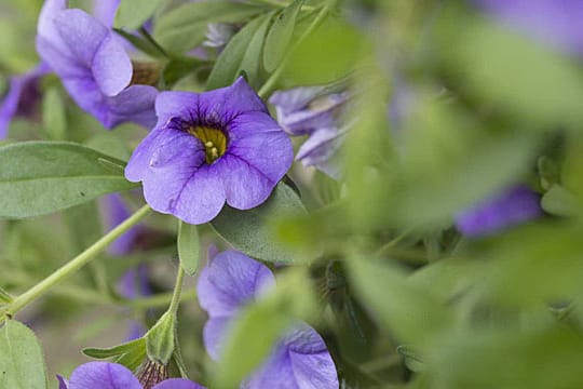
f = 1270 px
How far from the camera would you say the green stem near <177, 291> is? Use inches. 8.3 in
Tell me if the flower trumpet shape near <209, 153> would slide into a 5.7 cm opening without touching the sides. yes
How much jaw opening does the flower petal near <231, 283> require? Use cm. 1.3 cm
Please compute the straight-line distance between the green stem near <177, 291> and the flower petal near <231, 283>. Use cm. 1.3 cm
